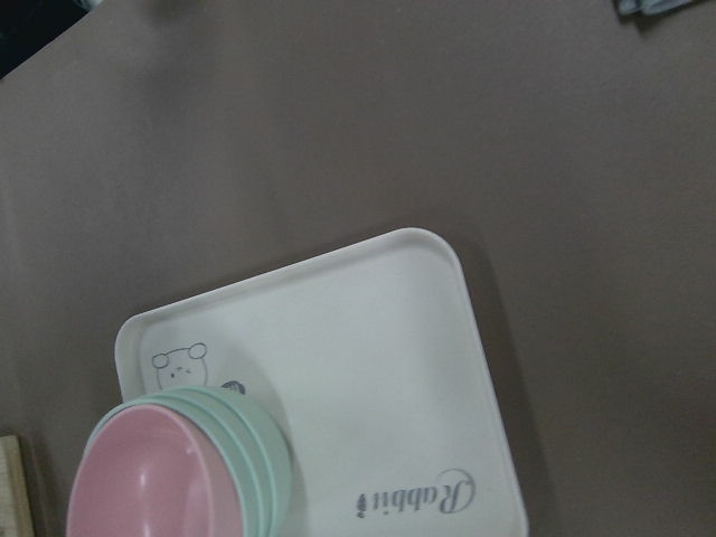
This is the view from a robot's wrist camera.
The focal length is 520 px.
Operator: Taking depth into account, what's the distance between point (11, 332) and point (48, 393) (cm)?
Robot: 7.9 centimetres
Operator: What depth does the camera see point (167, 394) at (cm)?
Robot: 33.4 centimetres
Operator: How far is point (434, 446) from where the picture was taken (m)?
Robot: 0.338 metres
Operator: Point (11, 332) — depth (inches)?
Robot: 20.5 inches
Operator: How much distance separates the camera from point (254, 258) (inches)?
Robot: 15.6 inches
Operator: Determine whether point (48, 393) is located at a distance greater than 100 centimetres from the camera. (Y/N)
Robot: N
